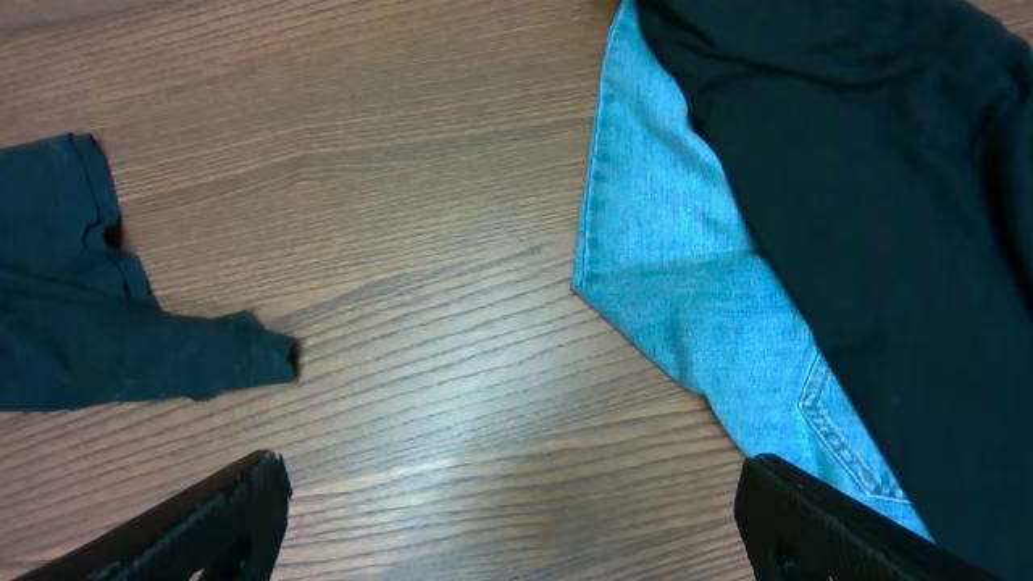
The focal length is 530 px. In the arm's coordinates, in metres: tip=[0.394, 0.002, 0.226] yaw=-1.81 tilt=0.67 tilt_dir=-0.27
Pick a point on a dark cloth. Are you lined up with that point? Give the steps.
Dark cloth: at (94, 349)
Spot straight below the gripper: (502, 435)
Error right in the image ≈ -0.263 m
Error up in the image ≈ 0.050 m
Image right, in the arm's axes = (cos(yaw), sin(yaw)) = (cos(-1.81), sin(-1.81)) = (-0.237, -0.972)
Image up, in the arm's axes = (-sin(yaw), cos(yaw)) = (0.972, -0.237)
Move = error right * image right + error up * image up = -0.263 * (-0.237, -0.972) + 0.050 * (0.972, -0.237) = (0.111, 0.244) m
Target = tip + move = (0.394, 0.002) + (0.111, 0.244) = (0.505, 0.246) m
Length of the move = sqrt(0.111^2 + 0.244^2) = 0.268 m
Lined up (within 0.02 m)? 0.268 >= 0.02, so no
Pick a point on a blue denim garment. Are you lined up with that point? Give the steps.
Blue denim garment: at (675, 280)
Spot straight below the gripper: (502, 435)
Error right in the image ≈ 0.109 m
Error up in the image ≈ 0.097 m
Image right, in the arm's axes = (cos(yaw), sin(yaw)) = (cos(-1.81), sin(-1.81)) = (-0.237, -0.972)
Image up, in the arm's axes = (-sin(yaw), cos(yaw)) = (0.972, -0.237)
Move = error right * image right + error up * image up = 0.109 * (-0.237, -0.972) + 0.097 * (0.972, -0.237) = (0.068, -0.129) m
Target = tip + move = (0.394, 0.002) + (0.068, -0.129) = (0.462, -0.127) m
Length of the move = sqrt(0.068^2 + (-0.129)^2) = 0.146 m
Lined up (within 0.02 m)? 0.146 >= 0.02, so no
